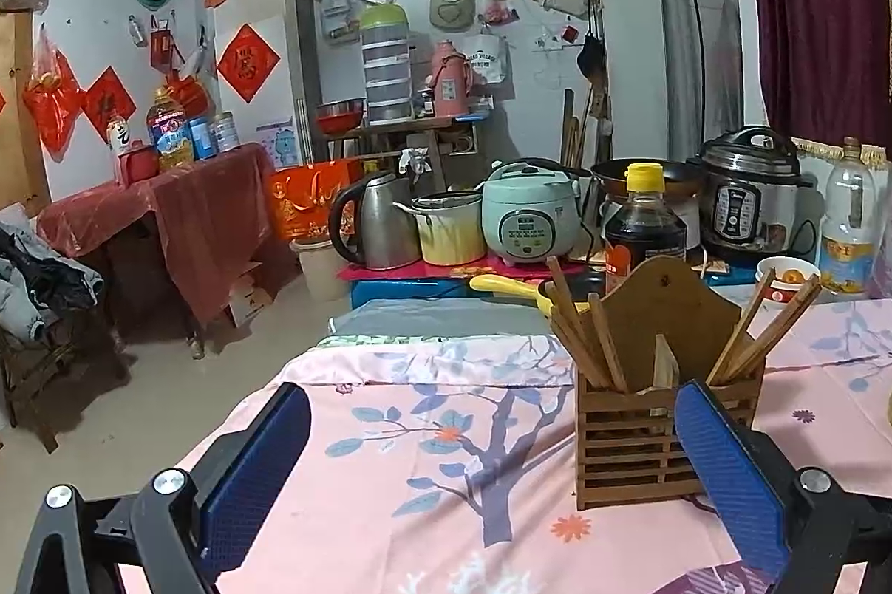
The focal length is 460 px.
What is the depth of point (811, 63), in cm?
78.4
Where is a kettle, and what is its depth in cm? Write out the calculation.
Location: (383, 240)
Edges: (363, 179), (380, 270)
Span in the image = √((380 - 363)² + (270 - 179)²) = 93 px
True span ≈ 22.0 cm
Depth = focal length · true span / span in the image = 460 · 22.0 / 93 = 108.8 cm
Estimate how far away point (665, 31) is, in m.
1.971
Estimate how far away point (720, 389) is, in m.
0.297
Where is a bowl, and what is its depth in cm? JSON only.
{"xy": [781, 290], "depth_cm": 61.6}
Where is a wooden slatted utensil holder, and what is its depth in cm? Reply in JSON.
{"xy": [630, 457], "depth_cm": 31.8}
